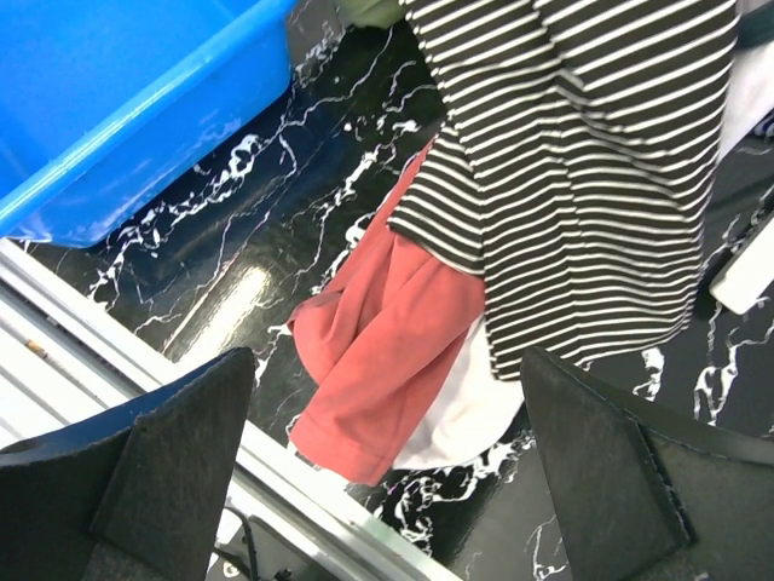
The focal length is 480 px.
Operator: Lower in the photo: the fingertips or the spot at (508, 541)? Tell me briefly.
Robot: The spot at (508, 541) is lower in the photo.
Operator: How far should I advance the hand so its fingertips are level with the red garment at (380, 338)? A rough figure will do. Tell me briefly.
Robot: Still 0.12 meters.
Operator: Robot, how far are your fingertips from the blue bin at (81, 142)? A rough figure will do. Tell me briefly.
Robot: Something like 0.27 meters.
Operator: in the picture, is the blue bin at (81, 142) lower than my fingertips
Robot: No.
